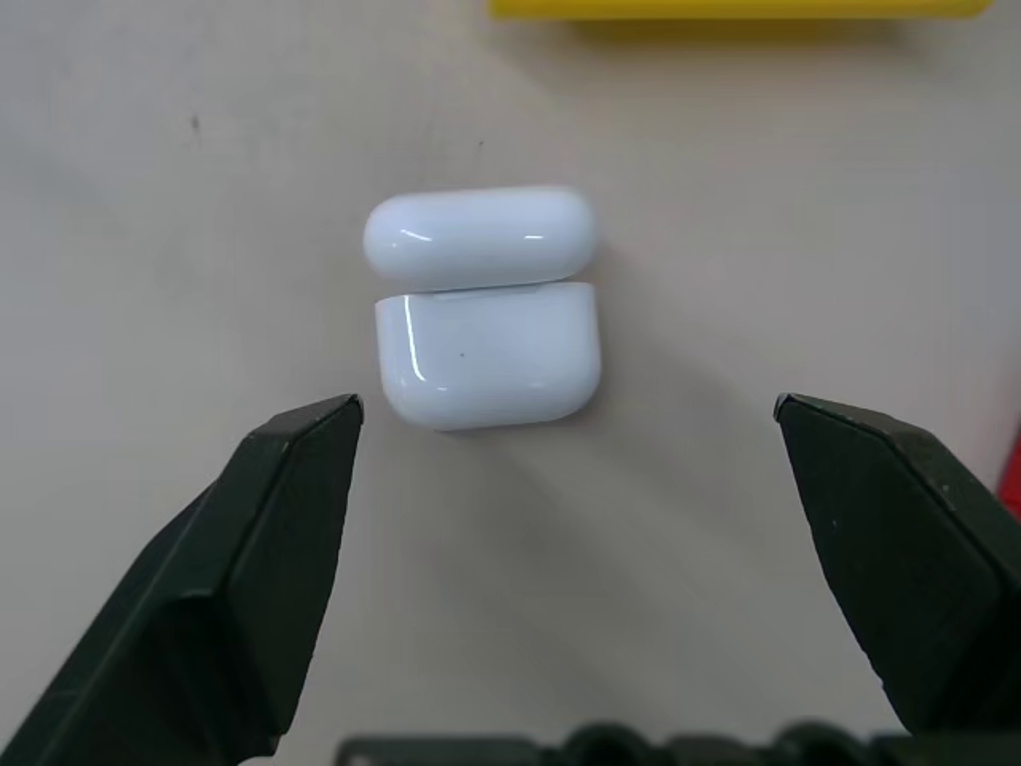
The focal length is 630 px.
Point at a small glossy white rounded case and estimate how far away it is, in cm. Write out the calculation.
Pixel: (501, 351)
Edge pixels: (477, 192), (494, 424)
Size in the image = √((494 - 477)² + (424 - 192)²) = 233 px
Actual size ≈ 4.7 cm
Depth = focal length · actual size / size in the image = 630 · 4.7 / 233 = 12.7 cm
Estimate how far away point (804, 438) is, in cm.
9.5
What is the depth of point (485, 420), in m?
0.128
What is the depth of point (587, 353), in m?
0.130
